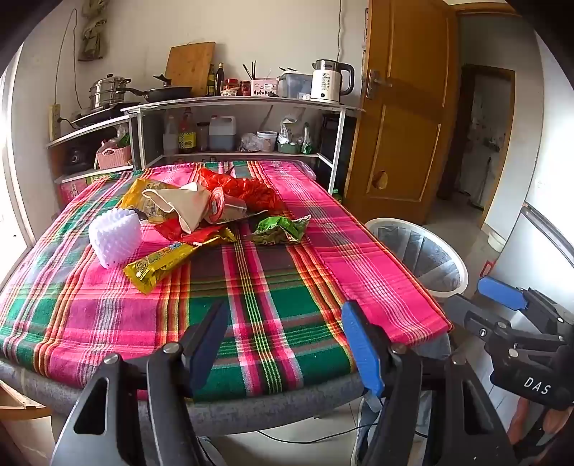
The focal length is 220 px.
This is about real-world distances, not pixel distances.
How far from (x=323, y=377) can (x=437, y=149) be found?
1641mm

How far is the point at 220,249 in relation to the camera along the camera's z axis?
0.812 ft

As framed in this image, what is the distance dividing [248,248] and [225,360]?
0.459ft

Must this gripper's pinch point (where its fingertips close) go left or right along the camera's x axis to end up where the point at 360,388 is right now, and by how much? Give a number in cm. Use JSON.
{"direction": "right", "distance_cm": 6.1}

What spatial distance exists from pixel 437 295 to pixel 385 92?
1.164m

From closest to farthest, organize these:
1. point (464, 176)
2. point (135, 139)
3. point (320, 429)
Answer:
1. point (320, 429)
2. point (135, 139)
3. point (464, 176)

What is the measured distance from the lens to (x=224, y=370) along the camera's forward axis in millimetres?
131

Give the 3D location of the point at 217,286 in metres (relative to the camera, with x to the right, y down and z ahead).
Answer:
(-0.063, 0.038, 0.204)

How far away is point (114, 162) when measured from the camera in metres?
0.825

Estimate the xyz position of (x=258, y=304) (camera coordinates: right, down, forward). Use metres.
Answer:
(-0.022, 0.051, 0.190)

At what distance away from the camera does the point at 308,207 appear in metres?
0.363

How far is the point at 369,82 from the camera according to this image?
86.2 centimetres

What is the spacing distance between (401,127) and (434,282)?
1.077m

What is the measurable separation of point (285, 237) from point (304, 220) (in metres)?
0.042

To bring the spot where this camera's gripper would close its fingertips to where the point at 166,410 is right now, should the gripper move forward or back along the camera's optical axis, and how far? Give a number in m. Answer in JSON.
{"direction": "back", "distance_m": 0.088}

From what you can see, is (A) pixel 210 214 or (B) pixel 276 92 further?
(B) pixel 276 92

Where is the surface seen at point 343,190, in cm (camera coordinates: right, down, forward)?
(36.1, -34.1, 127.3)

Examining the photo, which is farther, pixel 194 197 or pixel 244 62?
pixel 244 62

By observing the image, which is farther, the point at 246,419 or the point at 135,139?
the point at 135,139

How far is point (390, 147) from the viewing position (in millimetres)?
1108

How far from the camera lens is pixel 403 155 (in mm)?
1150

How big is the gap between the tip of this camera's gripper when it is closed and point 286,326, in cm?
5.1

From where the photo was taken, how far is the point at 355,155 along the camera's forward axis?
1.118m

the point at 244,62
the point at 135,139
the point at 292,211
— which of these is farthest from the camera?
the point at 244,62

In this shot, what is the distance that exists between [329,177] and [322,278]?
3.574 feet

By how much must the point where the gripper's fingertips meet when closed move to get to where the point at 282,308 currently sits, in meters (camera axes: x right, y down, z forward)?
(-0.001, 0.019, 0.058)

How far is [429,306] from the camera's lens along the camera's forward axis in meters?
0.199
